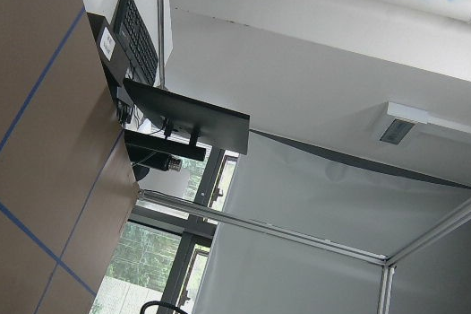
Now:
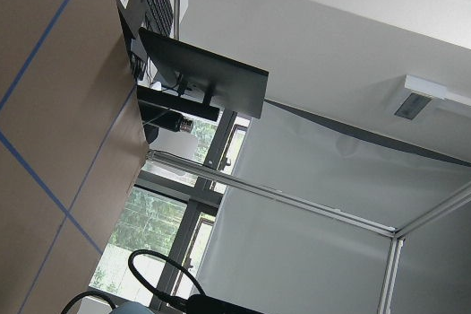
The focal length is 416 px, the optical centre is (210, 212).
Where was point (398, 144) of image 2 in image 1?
[386, 168]
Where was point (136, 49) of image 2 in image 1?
[122, 96]
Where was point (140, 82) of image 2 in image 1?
[127, 125]
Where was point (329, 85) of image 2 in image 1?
[314, 115]
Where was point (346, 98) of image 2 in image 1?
[332, 126]
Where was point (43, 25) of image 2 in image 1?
[29, 88]
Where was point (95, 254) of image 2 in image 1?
[88, 296]
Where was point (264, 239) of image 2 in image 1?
[259, 269]
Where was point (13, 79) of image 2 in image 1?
[1, 141]
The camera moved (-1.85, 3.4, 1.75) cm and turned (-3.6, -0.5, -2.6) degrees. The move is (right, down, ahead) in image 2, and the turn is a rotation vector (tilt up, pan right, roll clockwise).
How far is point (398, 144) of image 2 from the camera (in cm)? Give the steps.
Match in image 1: (386, 168)
Lens distortion: small
Without the rotation = (386, 168) rotated by (3.6, 0.5, 2.6) degrees = (394, 149)
Shift in y = 149 - 144 = 5 px, too small to triangulate
Depth ≈ 297.1 cm
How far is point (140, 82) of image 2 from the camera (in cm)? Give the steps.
Match in image 1: (127, 125)
Lens distortion: small
Without the rotation = (127, 125) rotated by (3.6, 0.5, 2.6) degrees = (134, 94)
Shift in y = 94 - 82 = 12 px
Pixels from centre = 94 - 212 = -118 px
Depth = (focal length × move down - pixels from centre × move ahead) / shift = (416 × 3.4 - (-118) × 1.75) / 12 = (1414.4 - (-206.5)) / 12 = 1620.9 / 12 = 135.1 cm
